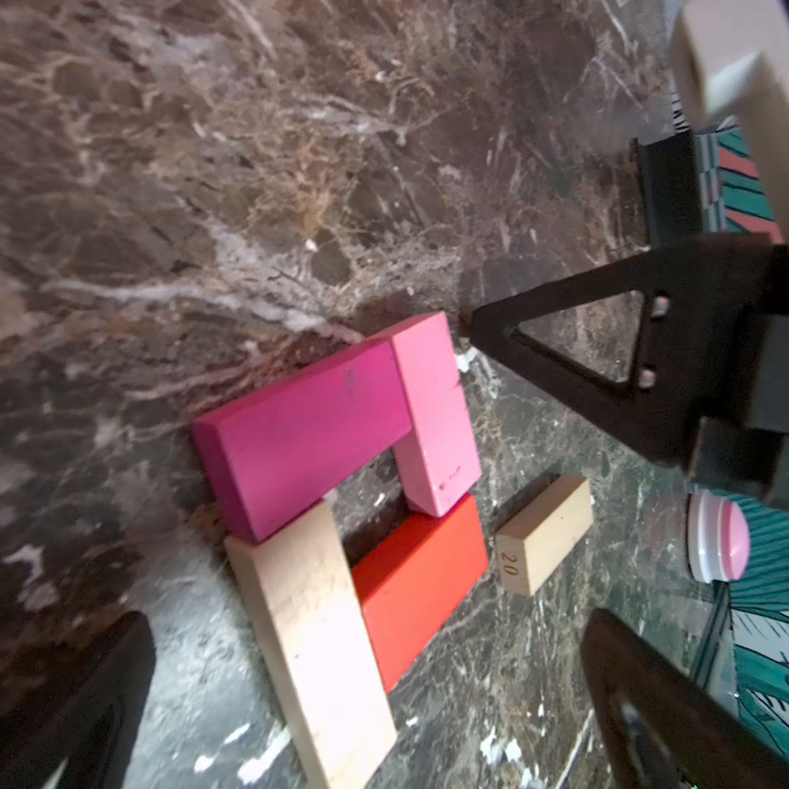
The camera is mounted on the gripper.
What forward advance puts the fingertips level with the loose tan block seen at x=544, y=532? 3 in.
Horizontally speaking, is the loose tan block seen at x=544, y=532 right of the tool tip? Yes.
